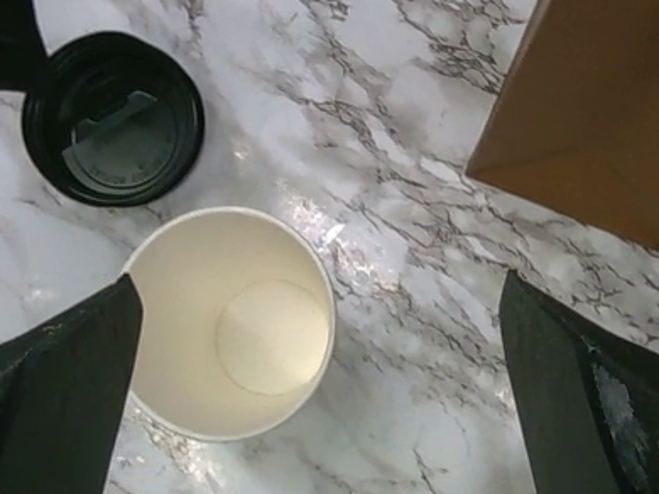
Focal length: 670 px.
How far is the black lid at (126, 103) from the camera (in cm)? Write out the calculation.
Actual size ≈ 9.2 cm
Opposite edges: (67, 193), (162, 51)
Apparent size = √((162 − 67)² + (193 − 51)²) = 171 px
Depth = focal length × actual size / apparent size = 670 × 9.2 / 171 = 36.0 cm
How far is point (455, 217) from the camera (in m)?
0.364
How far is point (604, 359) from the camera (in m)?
0.095
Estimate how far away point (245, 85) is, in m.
0.394
